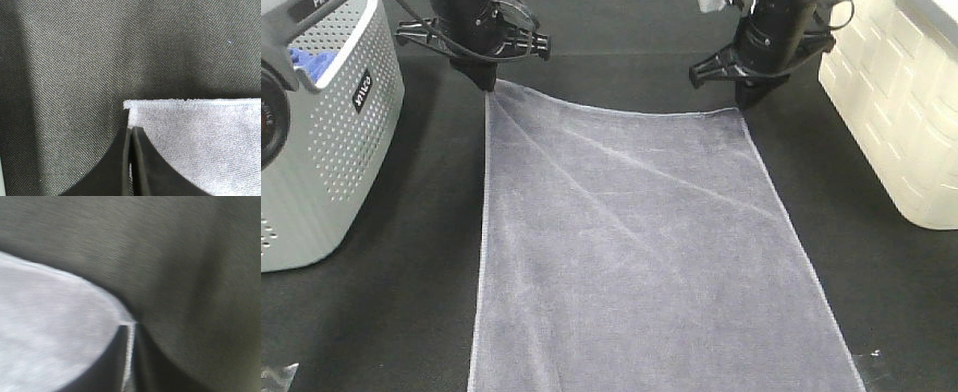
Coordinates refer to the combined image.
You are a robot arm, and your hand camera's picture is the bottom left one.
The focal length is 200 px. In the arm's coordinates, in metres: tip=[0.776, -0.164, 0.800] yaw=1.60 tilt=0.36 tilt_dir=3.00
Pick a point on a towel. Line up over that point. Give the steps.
Towel: at (49, 319)
Spot straight below the gripper: (126, 325)
Error right in the image: about -0.060 m
Error up in the image: about 0.005 m
Image right, in the arm's axes = (cos(yaw), sin(yaw)) = (cos(1.60), sin(1.60)) = (-0.029, 1.000)
Image up, in the arm's axes = (-sin(yaw), cos(yaw)) = (-1.000, -0.029)
Move = error right * image right + error up * image up = -0.060 * (-0.029, 1.000) + 0.005 * (-1.000, -0.029) = (-0.003, -0.060) m
Goal = tip + move = (0.776, -0.164) + (-0.003, -0.060) = (0.773, -0.224) m
Length of the move = sqrt((-0.003)^2 + (-0.060)^2) = 0.060 m
Lined up before moving (within 0.02 m)? 0.060 >= 0.02, so no
